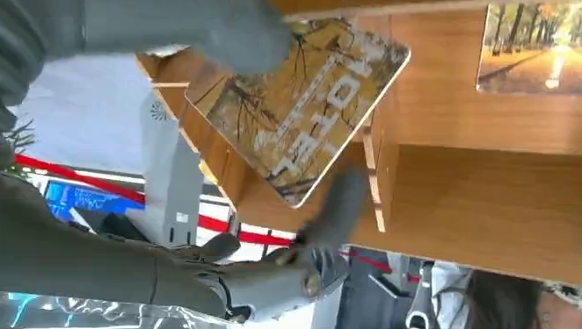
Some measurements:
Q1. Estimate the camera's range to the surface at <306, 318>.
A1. Approximately 5.082 metres.

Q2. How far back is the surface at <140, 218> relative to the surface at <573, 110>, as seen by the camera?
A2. by 1.003 metres

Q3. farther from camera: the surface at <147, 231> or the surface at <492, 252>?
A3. the surface at <147, 231>

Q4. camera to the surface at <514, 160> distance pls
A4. The surface at <514, 160> sits about 0.203 metres away.

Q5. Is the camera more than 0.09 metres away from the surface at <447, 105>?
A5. yes

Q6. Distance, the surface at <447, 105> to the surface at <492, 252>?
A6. Estimated: 0.076 metres.

